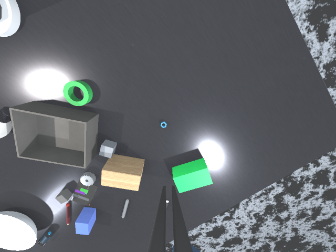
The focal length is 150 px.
| true distance the bin @ (54,134) to the gear @ (88,178) (meters) | 0.139 |
| the block @ (122,172) observed depth (meters) | 0.334 |
| depth of the nut @ (163,126) (meters) | 0.358 |
| the surface at (306,238) to the bin @ (54,134) depth separation (meters) | 1.462 |
| depth at the gear @ (88,178) (meters) | 0.400 |
| range the nut @ (163,126) to the cube @ (107,149) (meters) | 0.139 |
| the cube @ (107,149) camera distance (meters) | 0.351 |
| the block @ (122,172) to the surface at (306,238) straight line (meters) | 2.632 |
